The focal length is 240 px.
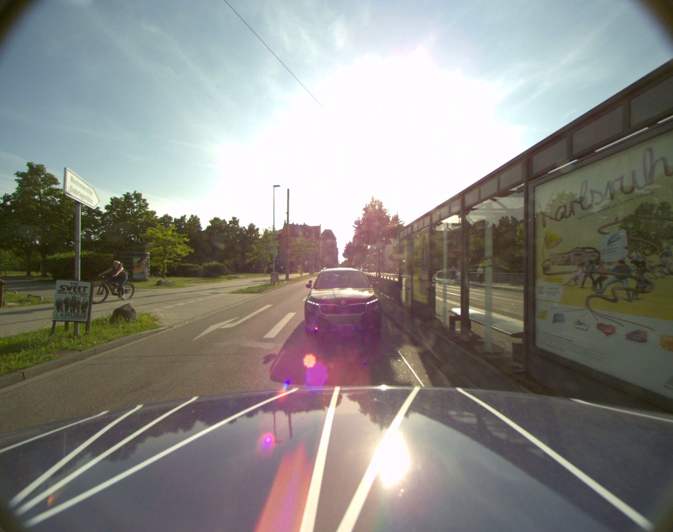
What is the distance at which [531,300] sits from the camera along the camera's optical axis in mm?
2499

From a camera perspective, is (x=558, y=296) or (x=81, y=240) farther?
(x=81, y=240)

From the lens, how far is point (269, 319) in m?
7.86

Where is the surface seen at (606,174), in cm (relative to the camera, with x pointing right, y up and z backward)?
(207, 72, -182)

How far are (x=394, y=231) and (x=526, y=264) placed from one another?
42.4 feet

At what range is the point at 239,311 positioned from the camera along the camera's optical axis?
373 inches

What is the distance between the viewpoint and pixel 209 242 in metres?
48.5

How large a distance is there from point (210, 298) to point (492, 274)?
41.9 ft

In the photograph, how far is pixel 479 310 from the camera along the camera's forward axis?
304 inches

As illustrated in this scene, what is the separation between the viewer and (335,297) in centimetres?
551

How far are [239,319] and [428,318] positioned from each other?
6011 mm

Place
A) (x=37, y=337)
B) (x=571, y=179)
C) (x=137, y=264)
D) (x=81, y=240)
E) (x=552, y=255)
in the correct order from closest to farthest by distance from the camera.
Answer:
(x=571, y=179) → (x=552, y=255) → (x=37, y=337) → (x=137, y=264) → (x=81, y=240)

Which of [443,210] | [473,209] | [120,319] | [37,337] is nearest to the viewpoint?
[473,209]

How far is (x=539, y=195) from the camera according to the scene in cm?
240

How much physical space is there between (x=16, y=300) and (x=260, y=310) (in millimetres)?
10989

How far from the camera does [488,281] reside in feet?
10.7

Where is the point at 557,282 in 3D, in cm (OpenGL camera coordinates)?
(208, -13, -224)

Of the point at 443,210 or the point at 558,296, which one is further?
the point at 443,210

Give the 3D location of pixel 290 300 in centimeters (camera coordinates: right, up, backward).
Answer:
(-246, -165, -1232)

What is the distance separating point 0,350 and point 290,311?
6560 mm

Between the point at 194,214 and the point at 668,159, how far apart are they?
56.3 meters

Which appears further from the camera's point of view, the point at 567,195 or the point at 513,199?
the point at 513,199

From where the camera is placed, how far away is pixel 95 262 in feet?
70.2
